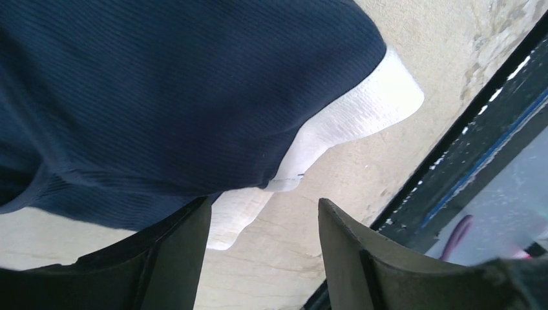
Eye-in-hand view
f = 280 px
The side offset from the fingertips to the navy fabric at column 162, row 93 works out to forty-two millimetres to the left.
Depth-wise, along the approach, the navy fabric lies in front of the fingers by eighteen millimetres.
